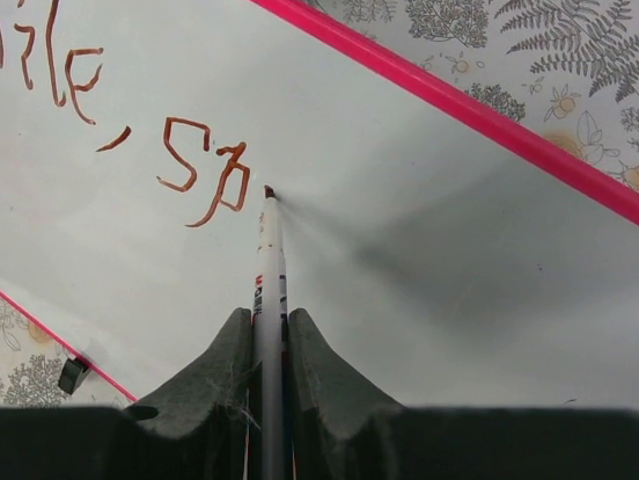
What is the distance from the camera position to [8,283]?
324 mm

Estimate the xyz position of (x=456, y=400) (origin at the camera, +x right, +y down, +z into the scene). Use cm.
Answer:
(5.4, 6.4, 20.1)

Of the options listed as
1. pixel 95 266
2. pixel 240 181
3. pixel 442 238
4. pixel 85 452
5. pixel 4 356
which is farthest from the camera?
pixel 4 356

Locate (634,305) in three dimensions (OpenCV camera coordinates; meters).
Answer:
(0.089, 0.019, 0.148)

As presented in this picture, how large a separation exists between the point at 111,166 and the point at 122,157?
10 millimetres

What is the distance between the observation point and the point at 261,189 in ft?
0.61

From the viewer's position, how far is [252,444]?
0.10 metres

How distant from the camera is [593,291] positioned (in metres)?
0.15

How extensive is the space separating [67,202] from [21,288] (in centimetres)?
11.3

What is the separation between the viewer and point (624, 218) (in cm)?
13.6

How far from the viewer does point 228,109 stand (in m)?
0.17

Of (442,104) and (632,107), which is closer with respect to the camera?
(442,104)

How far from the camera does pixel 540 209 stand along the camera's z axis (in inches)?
5.70

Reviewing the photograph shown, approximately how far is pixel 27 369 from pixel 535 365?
37.6 centimetres

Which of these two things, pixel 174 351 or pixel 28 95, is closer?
pixel 28 95

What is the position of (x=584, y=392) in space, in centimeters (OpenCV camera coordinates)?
(8.8, 5.1, 17.3)

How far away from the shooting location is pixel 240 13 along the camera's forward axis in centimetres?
15.4

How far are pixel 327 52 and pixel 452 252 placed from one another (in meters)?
0.07

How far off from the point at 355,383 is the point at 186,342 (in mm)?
200

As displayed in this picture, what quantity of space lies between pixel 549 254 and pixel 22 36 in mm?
216

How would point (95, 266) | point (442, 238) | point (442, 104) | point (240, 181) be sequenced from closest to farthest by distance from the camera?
point (442, 104) → point (442, 238) → point (240, 181) → point (95, 266)

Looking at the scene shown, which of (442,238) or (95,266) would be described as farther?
(95,266)

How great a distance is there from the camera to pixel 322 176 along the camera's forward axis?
17.2cm
